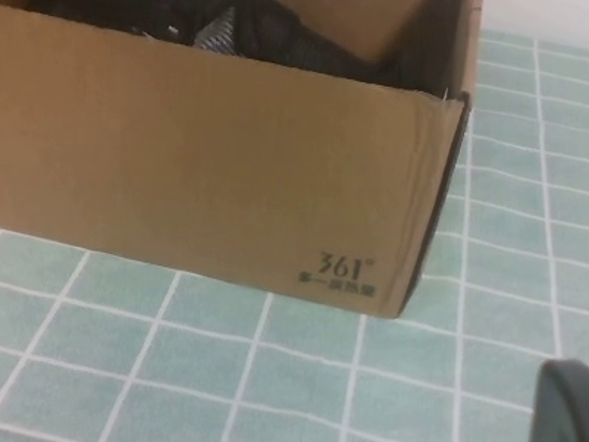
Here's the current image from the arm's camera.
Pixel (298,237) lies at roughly 41.4 cm from the camera.
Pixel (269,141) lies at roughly 38.3 cm from the camera.
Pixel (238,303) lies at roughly 43.0 cm from the camera.
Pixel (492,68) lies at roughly 68.7 cm from the camera.
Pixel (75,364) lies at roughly 38.4 cm from the camera.
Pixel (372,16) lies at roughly 56.0 cm from the camera.
